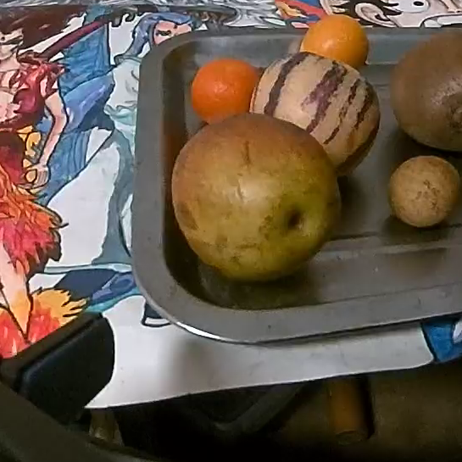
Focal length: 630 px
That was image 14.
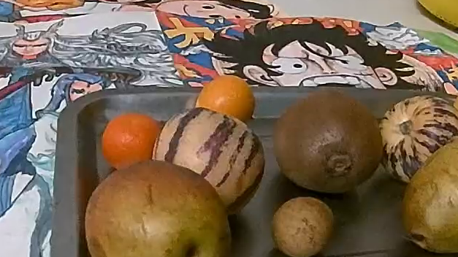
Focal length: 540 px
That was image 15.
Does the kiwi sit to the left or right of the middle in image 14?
Right.
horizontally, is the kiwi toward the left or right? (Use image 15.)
Right.
